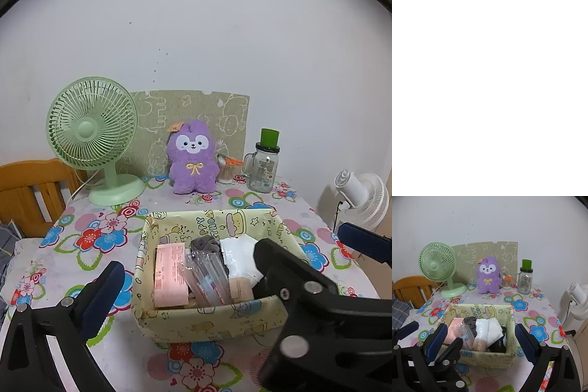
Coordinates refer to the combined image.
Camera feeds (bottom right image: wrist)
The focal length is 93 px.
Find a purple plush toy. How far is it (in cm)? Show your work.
Pixel: (488, 277)
Edge pixels: (477, 275), (499, 275)
Size in pixels = 499 - 477 = 22 px
Actual size ≈ 12.6 cm
Depth = focal length × actual size / size in pixels = 93 × 12.6 / 22 = 53.3 cm
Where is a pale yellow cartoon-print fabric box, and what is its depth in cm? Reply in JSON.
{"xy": [486, 359], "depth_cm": 15.3}
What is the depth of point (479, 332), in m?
0.23
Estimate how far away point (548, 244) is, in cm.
39.9
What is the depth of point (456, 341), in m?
0.10
